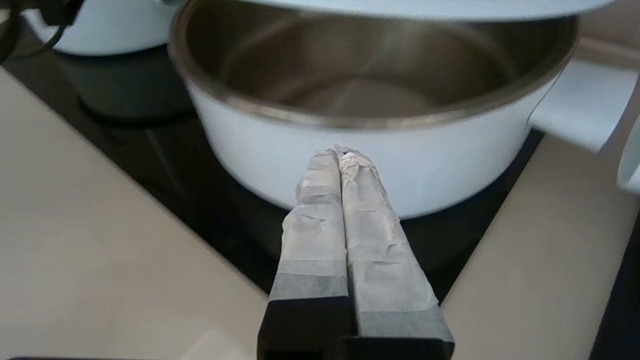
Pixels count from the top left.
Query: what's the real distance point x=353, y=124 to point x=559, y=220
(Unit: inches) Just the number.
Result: 7.3
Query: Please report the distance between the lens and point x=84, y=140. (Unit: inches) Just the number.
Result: 14.7
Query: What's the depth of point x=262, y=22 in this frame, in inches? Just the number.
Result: 15.3
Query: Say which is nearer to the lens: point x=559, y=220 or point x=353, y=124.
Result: point x=353, y=124
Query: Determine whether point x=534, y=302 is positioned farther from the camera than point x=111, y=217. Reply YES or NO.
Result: NO
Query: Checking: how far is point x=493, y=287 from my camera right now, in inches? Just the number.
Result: 9.3
